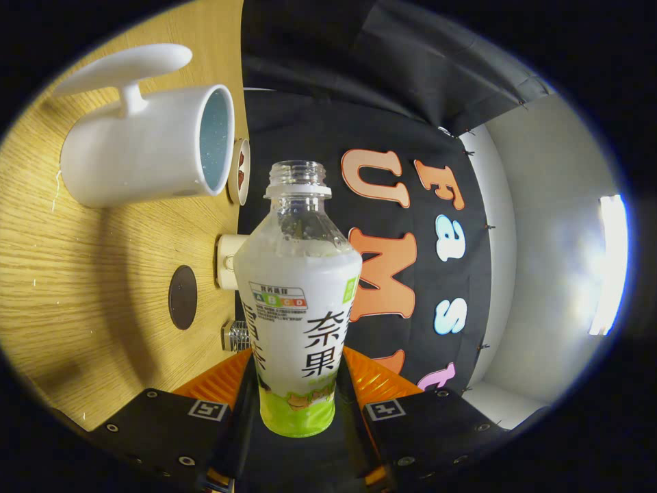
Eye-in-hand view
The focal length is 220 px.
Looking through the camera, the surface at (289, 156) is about 77.7 centimetres away.
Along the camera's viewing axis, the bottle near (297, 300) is 8.0 centimetres out.
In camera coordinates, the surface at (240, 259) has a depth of 8.3 centimetres.
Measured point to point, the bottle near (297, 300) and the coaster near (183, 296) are 25.4 centimetres apart.
